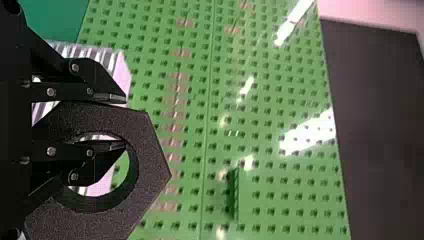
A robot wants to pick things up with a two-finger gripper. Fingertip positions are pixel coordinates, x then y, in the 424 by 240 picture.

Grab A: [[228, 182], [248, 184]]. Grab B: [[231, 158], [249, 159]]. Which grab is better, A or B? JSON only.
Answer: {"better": "A", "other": "misses"}

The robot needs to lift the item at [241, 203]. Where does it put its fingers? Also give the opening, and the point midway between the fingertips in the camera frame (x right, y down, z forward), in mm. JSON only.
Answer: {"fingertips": [[231, 194], [245, 194]], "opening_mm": 44, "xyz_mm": [75, 214, 637]}

